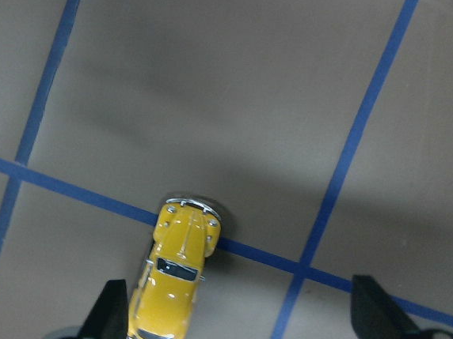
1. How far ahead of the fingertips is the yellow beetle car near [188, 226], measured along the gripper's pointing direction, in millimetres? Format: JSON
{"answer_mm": 110}
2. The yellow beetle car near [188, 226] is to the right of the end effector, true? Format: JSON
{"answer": false}
